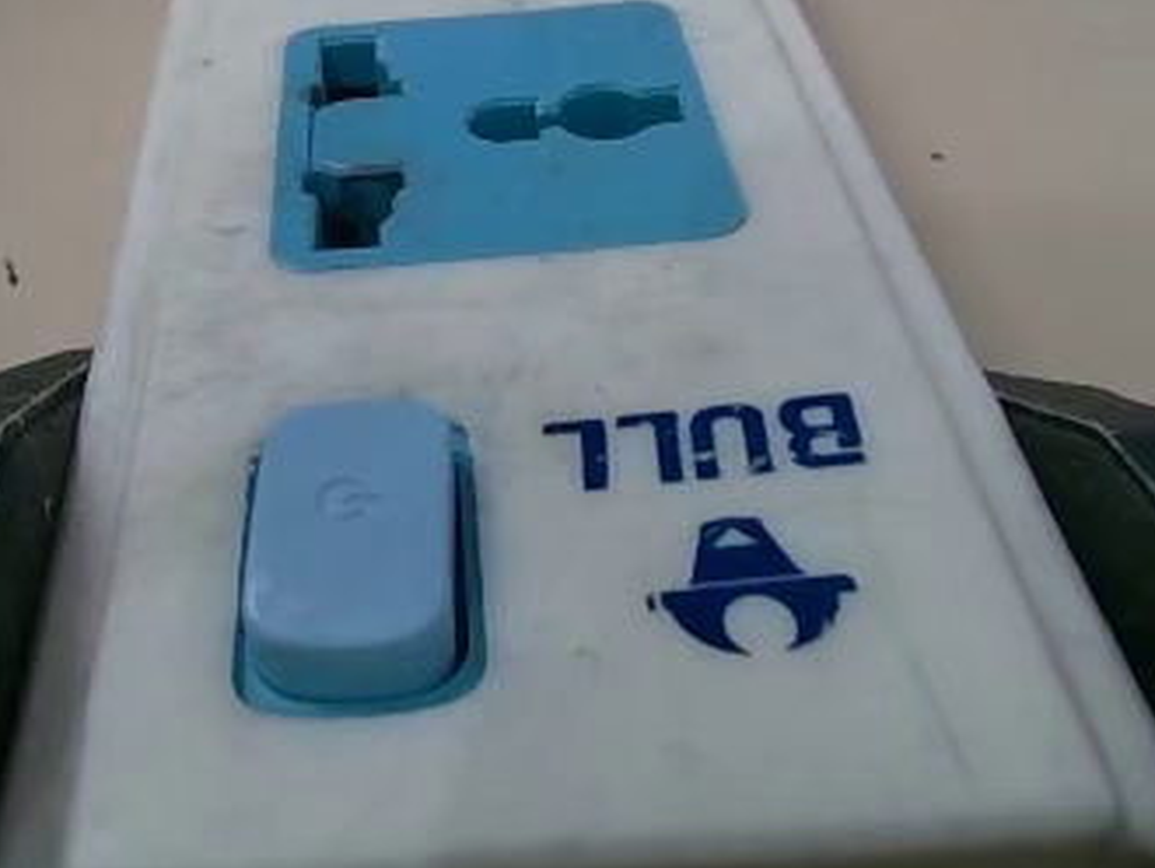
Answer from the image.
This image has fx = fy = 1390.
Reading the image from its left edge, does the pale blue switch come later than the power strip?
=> no
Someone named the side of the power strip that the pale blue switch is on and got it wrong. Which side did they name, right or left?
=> right
